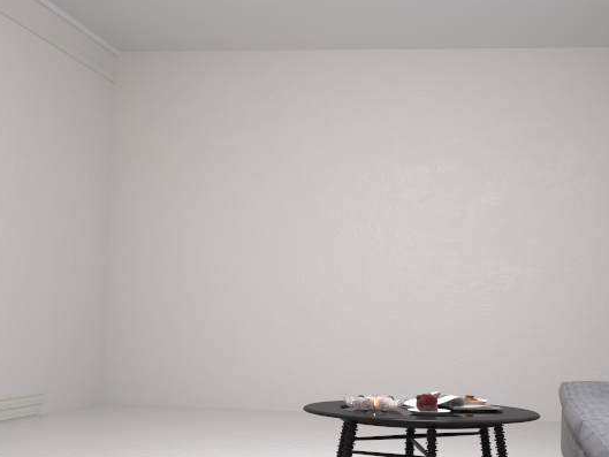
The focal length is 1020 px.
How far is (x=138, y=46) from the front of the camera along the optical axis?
9379mm

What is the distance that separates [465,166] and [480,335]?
1476 mm

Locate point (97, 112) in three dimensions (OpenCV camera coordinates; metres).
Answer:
(-1.82, -1.01, 9.18)

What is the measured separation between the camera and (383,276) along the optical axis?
29.2 ft

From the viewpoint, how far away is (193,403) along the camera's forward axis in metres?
9.13

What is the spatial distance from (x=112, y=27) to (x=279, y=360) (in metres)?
3.18

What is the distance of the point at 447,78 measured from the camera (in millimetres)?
8967

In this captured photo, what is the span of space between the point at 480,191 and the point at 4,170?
3.90 m

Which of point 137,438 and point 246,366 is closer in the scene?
point 137,438

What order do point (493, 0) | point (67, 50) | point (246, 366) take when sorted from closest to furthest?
point (493, 0) < point (67, 50) < point (246, 366)

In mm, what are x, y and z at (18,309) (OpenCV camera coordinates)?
(-2130, 608, 7745)

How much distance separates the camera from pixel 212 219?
30.4ft

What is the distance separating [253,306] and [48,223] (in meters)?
1.94

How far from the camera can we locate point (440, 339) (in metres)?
8.76

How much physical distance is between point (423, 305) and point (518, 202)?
1.22 metres

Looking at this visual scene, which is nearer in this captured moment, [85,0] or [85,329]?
[85,0]

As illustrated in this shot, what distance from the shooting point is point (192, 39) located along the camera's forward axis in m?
9.07

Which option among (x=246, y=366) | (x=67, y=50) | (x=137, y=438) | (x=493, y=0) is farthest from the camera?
(x=246, y=366)

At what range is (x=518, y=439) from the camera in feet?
23.2

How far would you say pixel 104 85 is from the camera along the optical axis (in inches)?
367

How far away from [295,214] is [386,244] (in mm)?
859

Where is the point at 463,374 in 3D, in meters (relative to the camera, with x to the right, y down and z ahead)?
(1.37, 1.26, 8.69)

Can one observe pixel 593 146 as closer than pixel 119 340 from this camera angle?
Yes
